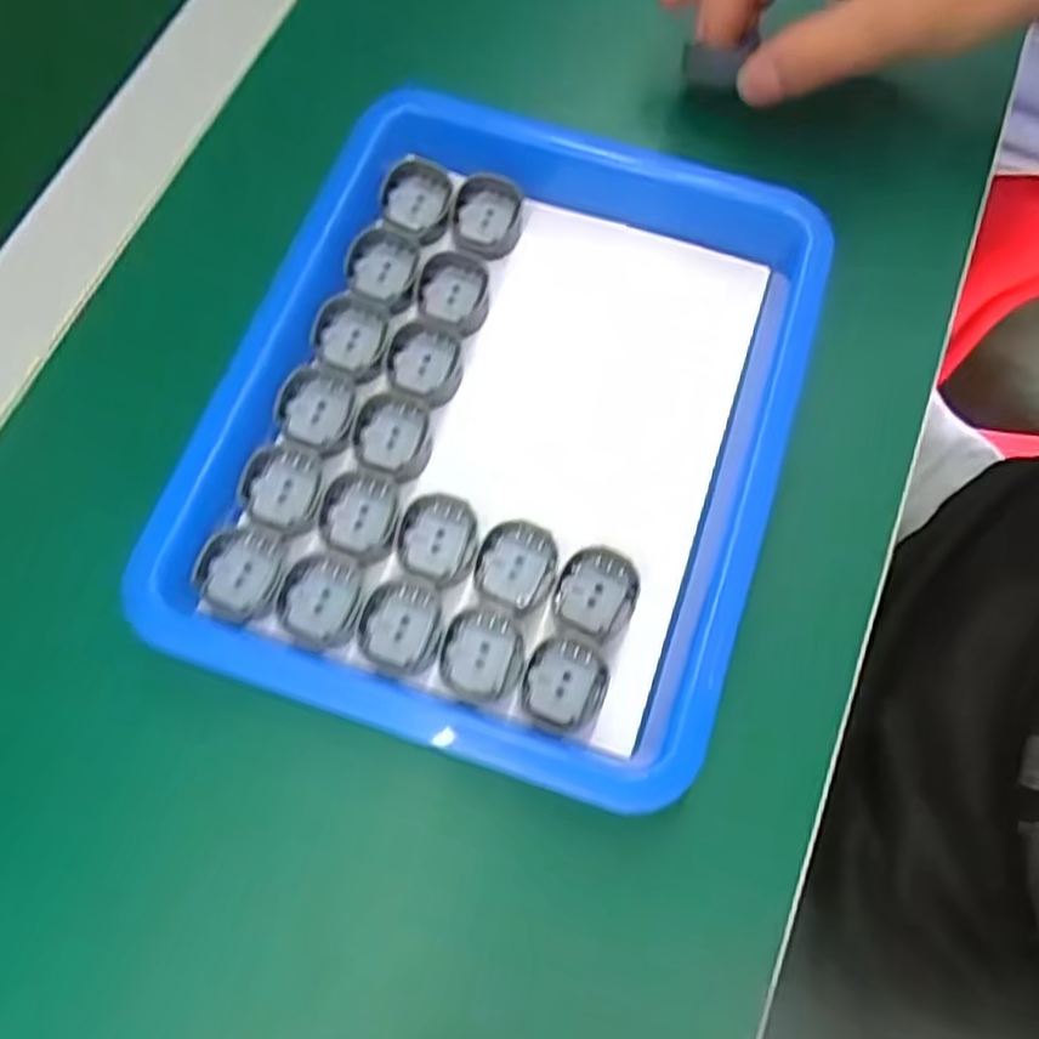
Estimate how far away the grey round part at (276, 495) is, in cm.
27.3
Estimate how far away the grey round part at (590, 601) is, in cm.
26.7
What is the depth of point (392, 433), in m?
0.281
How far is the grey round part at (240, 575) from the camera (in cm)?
26.3
